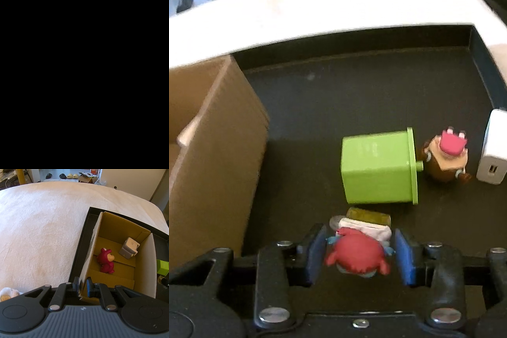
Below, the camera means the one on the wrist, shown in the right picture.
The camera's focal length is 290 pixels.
Q: How far should the jaws open to grab the green cube container at [378, 171]? Tell me briefly.
A: 0.055 metres wide.
Q: Depth comparison between the black tray at [353, 91] and the white charger at [496, 147]: which is farther? Answer in a sentence.
A: That would be the black tray.
Q: Estimate the camera's range to the green cube container at [378, 171]. Tell me briefly.
A: Estimated at 0.178 metres.
